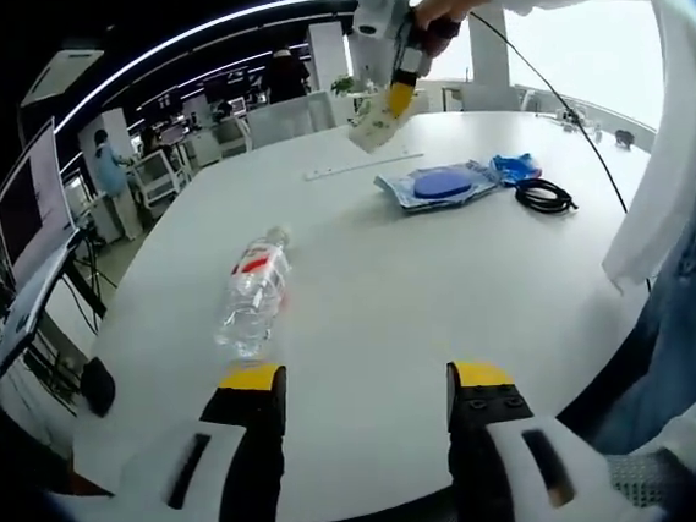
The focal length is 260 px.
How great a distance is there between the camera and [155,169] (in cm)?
212.0

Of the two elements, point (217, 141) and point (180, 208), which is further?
point (217, 141)

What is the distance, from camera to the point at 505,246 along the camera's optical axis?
0.918 feet

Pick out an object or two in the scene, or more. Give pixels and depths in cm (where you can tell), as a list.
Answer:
- coiled black cable (544, 196)
- white power strip (360, 165): 57.4 cm
- blue pouch (442, 186): 39.9 cm
- clear plastic water bottle (251, 295)

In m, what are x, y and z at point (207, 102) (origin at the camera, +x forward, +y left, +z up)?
(2.539, 1.898, 2.048)

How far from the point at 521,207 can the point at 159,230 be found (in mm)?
802

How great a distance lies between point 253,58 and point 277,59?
350.1cm

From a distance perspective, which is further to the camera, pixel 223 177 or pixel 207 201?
pixel 223 177

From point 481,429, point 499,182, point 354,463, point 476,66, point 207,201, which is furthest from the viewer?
point 476,66

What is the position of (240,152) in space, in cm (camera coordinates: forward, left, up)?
(248.8, 120.6, 118.1)

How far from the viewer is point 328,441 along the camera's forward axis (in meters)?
0.16

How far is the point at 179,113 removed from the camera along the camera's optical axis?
2.45 m

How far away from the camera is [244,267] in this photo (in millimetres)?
245

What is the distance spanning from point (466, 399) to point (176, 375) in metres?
0.28

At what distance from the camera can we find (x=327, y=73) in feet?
15.14

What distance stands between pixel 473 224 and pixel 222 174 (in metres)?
0.83

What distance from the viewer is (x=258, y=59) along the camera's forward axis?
13.812 ft

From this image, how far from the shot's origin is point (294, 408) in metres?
0.18
